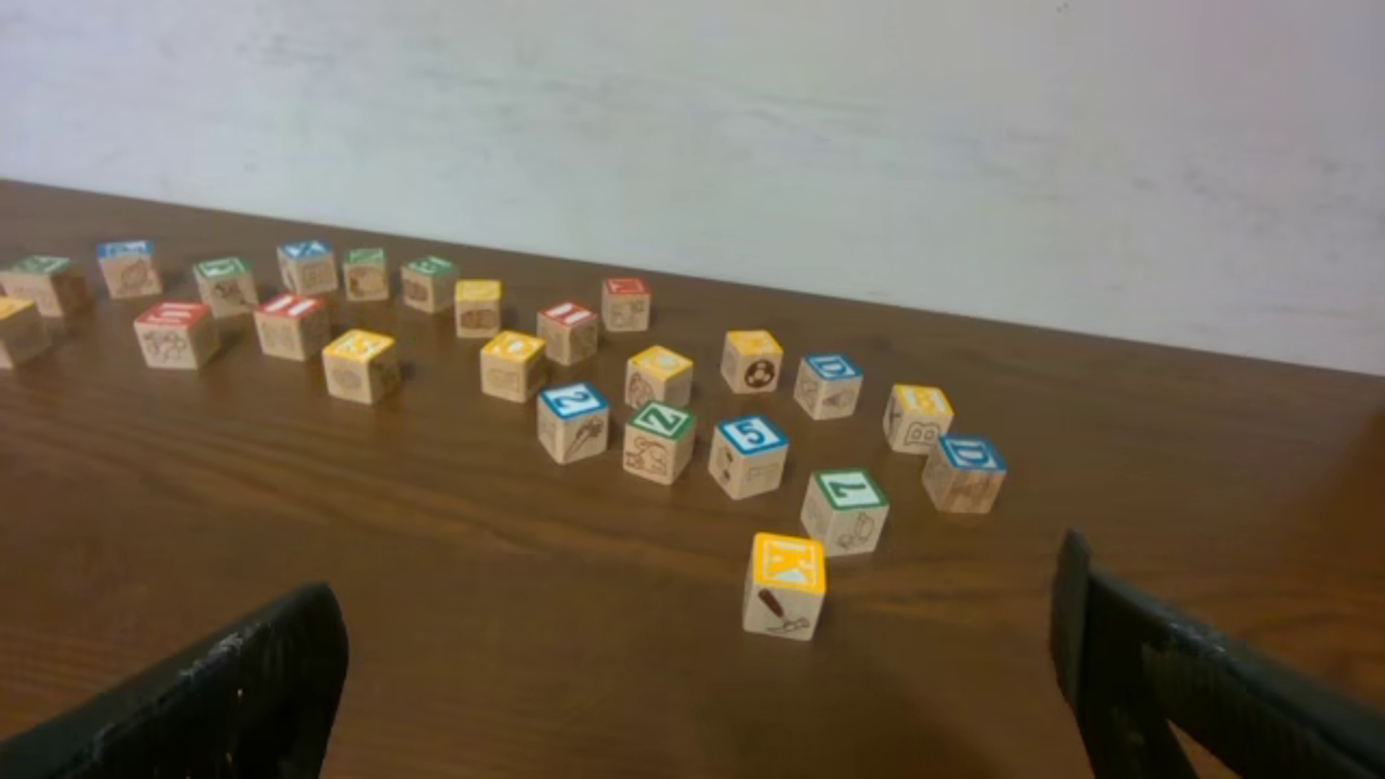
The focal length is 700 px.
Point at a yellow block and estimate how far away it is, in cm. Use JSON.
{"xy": [790, 570], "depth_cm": 28.9}
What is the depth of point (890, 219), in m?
0.579
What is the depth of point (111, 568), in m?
0.293
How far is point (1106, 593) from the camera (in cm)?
8.3
